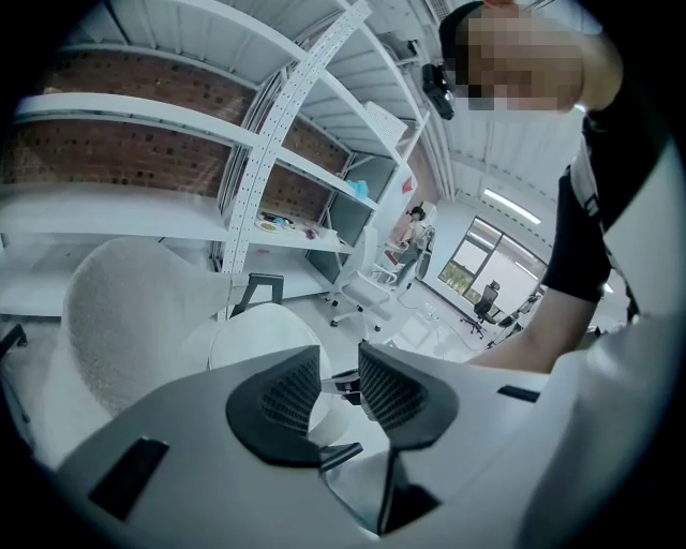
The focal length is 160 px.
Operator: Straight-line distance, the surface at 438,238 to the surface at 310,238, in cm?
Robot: Around 463.5 centimetres, point to point.
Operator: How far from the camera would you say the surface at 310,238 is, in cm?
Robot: Roughly 105.3 centimetres.
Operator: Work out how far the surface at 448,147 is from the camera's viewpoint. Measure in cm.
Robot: Roughly 232.5 centimetres from the viewpoint.
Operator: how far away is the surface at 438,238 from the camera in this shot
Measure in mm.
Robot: It's roughly 4364 millimetres from the lens.
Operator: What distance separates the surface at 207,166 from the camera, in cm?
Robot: The surface at 207,166 sits about 81.3 centimetres away.
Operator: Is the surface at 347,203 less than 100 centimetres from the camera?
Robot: No
